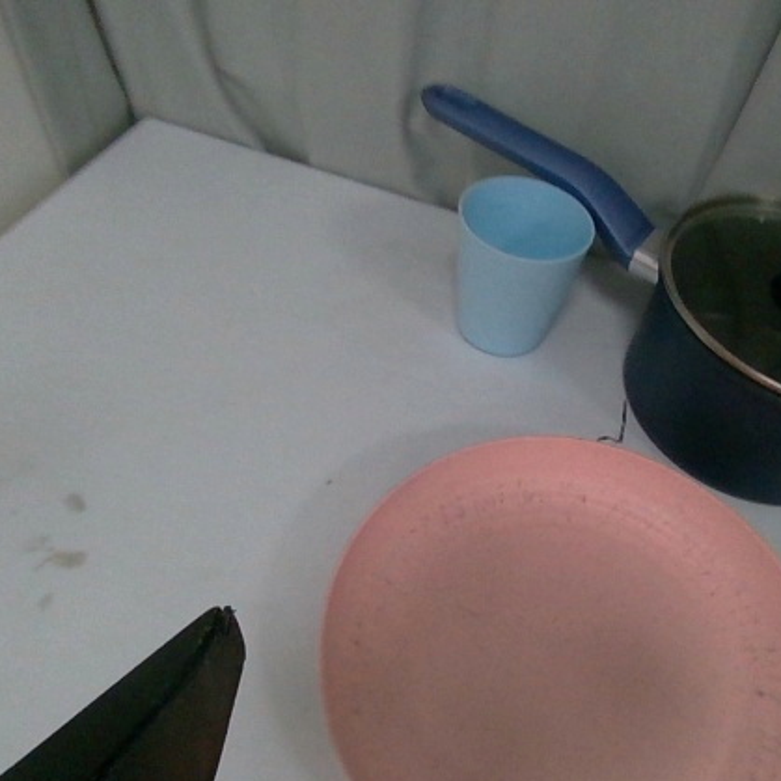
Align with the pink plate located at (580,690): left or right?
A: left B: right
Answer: B
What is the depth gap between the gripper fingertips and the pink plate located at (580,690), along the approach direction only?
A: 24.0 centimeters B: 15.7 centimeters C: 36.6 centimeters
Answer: B
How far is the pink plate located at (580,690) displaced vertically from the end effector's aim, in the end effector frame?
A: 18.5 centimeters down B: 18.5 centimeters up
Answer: A
